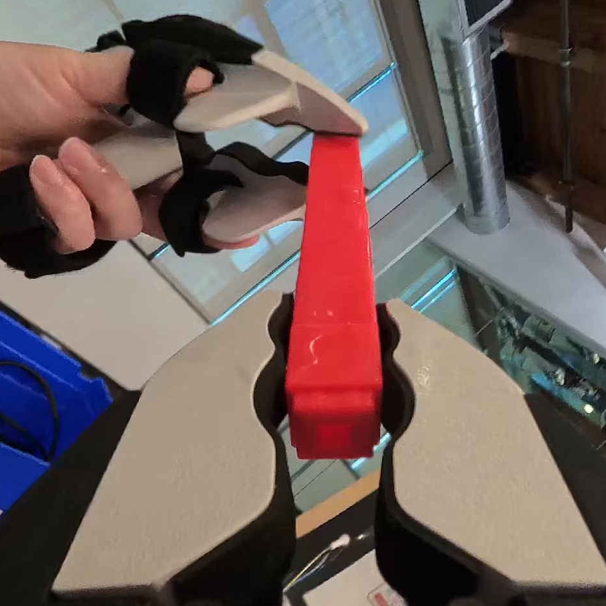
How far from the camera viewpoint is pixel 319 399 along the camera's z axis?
0.103 m

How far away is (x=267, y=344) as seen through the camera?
0.107 m

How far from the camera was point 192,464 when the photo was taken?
8.0 centimetres

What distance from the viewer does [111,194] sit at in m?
0.227

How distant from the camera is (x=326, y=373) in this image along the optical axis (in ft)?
0.344

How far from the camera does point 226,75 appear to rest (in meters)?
0.223

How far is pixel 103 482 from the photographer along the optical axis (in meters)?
0.078
